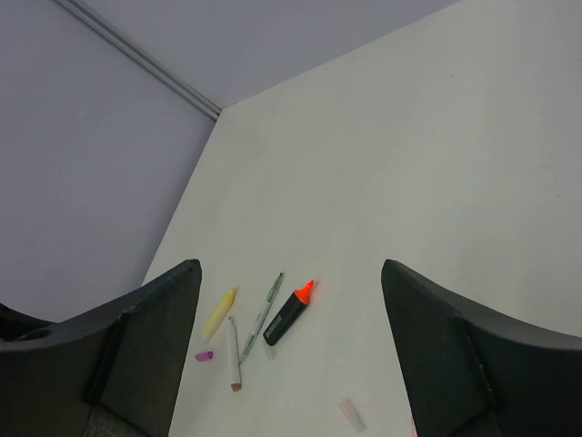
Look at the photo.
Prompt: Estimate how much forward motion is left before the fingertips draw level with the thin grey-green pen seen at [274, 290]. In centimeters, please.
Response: 17

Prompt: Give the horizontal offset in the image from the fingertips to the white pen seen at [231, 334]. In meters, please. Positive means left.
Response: 0.09

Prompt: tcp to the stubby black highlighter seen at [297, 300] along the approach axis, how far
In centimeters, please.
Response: 13

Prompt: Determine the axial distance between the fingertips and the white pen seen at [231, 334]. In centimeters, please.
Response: 13

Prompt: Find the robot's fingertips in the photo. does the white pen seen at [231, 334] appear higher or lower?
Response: Lower

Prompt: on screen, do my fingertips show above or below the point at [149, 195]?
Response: Below

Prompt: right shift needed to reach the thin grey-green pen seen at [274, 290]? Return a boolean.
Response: False

